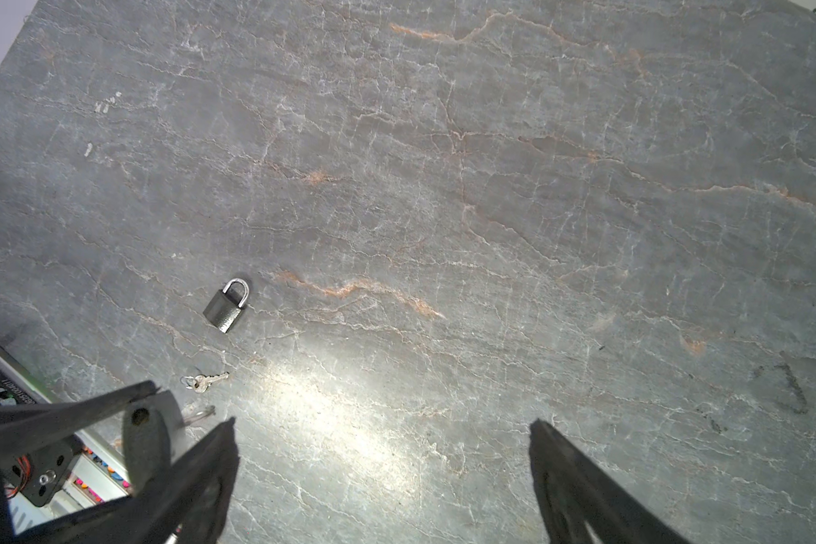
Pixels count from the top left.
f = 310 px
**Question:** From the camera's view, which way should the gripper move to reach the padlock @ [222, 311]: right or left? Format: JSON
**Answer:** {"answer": "left"}

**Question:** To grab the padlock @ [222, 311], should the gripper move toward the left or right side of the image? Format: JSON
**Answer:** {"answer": "left"}

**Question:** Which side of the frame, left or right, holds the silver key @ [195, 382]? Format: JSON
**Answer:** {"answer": "left"}

